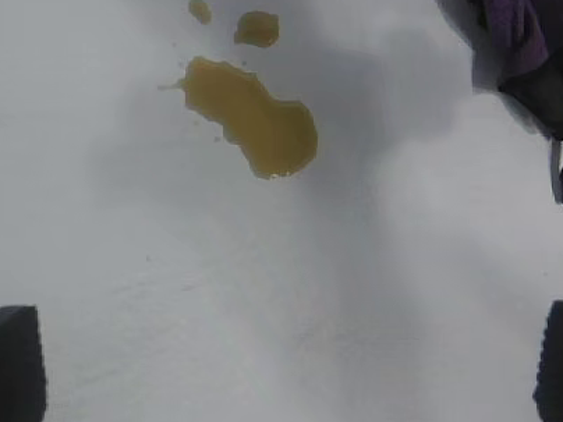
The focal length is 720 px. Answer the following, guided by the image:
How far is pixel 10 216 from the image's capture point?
0.300 meters

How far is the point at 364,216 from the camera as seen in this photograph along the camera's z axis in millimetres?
365

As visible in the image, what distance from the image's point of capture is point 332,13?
14.06 inches

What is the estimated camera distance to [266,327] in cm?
34.6

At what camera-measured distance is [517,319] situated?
0.400 m

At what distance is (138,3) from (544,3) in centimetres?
20.3

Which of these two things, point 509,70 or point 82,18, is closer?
point 82,18

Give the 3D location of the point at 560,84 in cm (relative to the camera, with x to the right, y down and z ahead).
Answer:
(14.7, -6.7, 37.5)

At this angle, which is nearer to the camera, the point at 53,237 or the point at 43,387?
the point at 43,387

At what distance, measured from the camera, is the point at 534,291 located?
403mm

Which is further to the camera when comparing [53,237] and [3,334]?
[53,237]

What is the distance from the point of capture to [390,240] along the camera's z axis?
1.214ft

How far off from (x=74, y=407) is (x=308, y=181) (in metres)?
0.146

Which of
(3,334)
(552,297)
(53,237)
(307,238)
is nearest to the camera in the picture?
(3,334)

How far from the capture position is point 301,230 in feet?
1.156

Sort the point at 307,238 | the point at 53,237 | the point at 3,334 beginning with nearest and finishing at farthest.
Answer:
the point at 3,334
the point at 53,237
the point at 307,238

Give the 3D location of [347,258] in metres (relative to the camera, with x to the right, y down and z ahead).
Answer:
(0.033, 0.024, 0.361)

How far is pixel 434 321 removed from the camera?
0.381m

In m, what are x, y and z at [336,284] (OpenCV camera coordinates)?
(0.027, 0.037, 0.359)

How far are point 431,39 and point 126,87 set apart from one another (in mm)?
162

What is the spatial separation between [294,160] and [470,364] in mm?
149

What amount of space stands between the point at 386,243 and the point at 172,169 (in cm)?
11.7

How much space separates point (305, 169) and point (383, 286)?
0.073 m
